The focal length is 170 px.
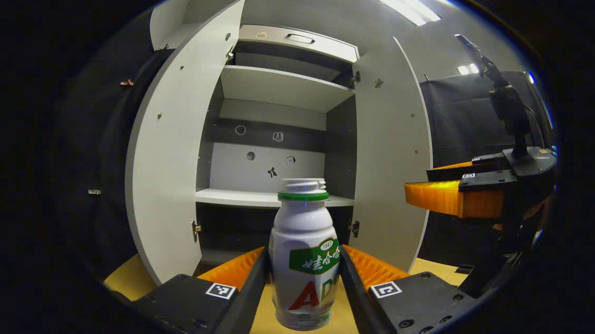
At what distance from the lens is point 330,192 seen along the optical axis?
2.368ft

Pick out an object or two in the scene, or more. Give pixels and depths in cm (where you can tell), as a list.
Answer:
- worktop (124, 282)
- cabinet (277, 134): 74.0 cm
- bottle (304, 250): 9.8 cm

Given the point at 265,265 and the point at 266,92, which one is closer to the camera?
the point at 265,265

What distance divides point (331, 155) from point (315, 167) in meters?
0.103

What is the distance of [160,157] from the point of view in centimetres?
19.5

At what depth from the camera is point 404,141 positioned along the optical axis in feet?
1.132

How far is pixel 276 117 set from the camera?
2.443 feet

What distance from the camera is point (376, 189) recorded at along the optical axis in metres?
0.430

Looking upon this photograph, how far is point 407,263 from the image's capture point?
10.75 inches

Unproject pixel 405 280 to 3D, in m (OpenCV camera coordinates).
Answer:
(0.060, 0.073, 0.059)

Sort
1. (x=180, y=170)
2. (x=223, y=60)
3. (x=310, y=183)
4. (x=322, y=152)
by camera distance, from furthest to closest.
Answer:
1. (x=322, y=152)
2. (x=223, y=60)
3. (x=180, y=170)
4. (x=310, y=183)

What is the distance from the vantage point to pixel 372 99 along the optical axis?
17.88 inches

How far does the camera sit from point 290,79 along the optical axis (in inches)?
20.72

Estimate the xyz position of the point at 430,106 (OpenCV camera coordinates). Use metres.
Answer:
(0.981, -0.516, 0.888)

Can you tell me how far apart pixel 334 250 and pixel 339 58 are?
0.732 metres

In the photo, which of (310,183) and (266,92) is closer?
(310,183)

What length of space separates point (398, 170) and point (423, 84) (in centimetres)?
122.3

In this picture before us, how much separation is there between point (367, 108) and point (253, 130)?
1.563 feet
